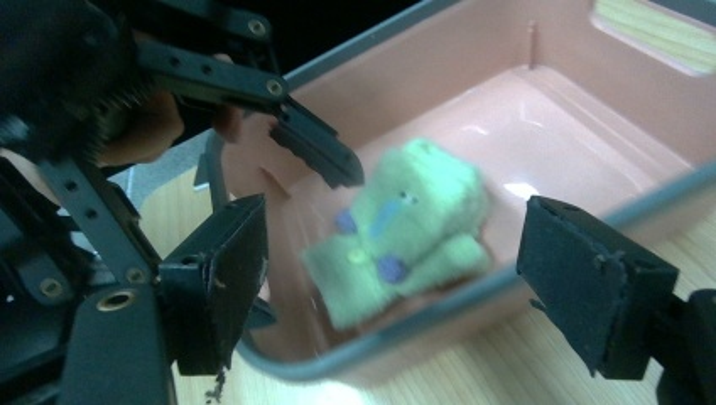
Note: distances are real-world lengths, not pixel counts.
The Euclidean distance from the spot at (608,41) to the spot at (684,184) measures fourteen centimetres.
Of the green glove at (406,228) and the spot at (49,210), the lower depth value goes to the spot at (49,210).
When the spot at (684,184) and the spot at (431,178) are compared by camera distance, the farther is the spot at (431,178).
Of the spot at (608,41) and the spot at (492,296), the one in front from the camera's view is the spot at (492,296).
